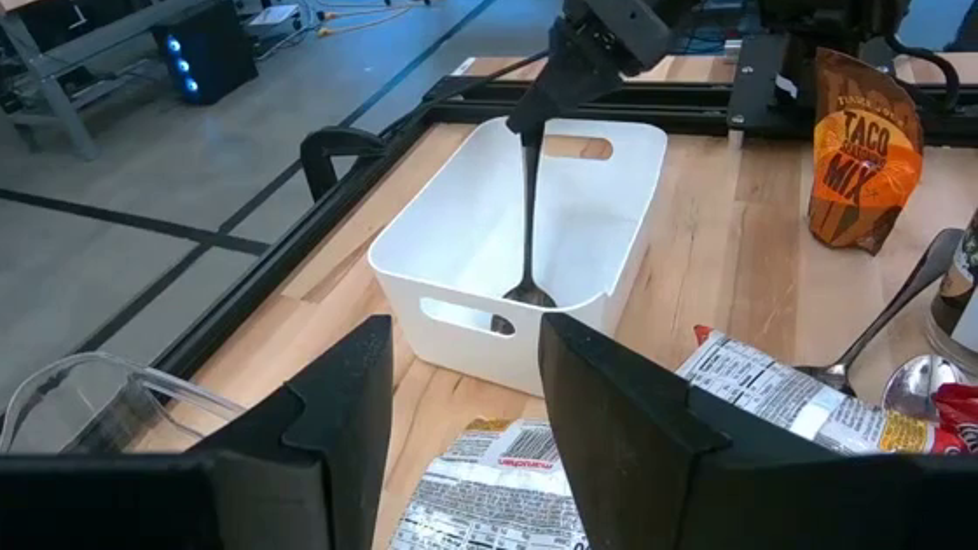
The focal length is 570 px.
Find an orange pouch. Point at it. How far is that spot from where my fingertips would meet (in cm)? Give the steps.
Where the fingertips would meet: at (475, 340), depth ≈ 11.0 cm
Orange pouch: at (870, 158), depth ≈ 34.1 cm
Forward = object depth − fingertip depth = 34.1 − 11.0 = 23.1 cm
Right of the fingertips ≈ 26.3 cm
Down from the fingertips ≈ -7.0 cm
Straight-line distance = √(forward² + right² + down²) = √(23.1² + 26.3² + (-7.0)²) = 35.7 cm
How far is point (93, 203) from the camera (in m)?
2.635
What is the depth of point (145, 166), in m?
2.847
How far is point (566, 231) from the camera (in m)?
0.443
